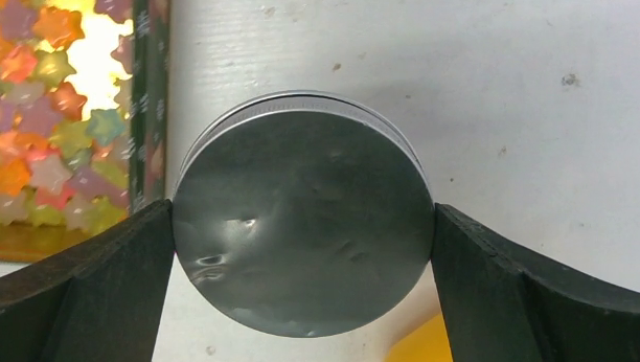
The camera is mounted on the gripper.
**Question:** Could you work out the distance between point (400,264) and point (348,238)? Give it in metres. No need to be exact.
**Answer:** 0.02 metres

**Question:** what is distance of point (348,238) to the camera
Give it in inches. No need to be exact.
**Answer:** 5 inches

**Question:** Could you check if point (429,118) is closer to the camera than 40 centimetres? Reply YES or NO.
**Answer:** YES

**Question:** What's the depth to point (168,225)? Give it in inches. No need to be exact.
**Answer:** 5 inches

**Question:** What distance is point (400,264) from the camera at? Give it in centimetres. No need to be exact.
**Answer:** 14 centimetres

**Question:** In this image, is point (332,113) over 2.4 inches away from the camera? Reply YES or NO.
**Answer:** YES

